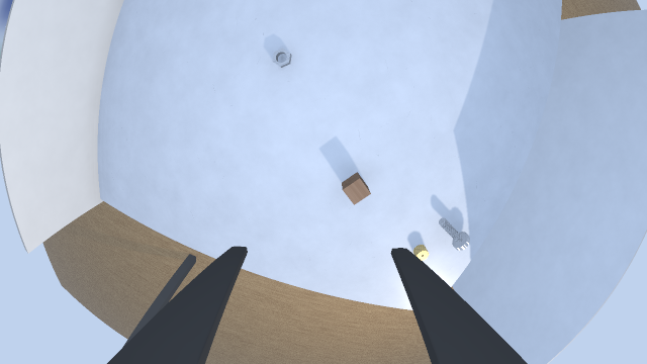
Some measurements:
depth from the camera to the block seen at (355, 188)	14.1 inches
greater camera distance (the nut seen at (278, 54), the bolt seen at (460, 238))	the bolt
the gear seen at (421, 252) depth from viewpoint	16.2 inches
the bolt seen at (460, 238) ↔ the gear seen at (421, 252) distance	3.4 inches
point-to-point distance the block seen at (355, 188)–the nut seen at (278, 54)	9.4 inches
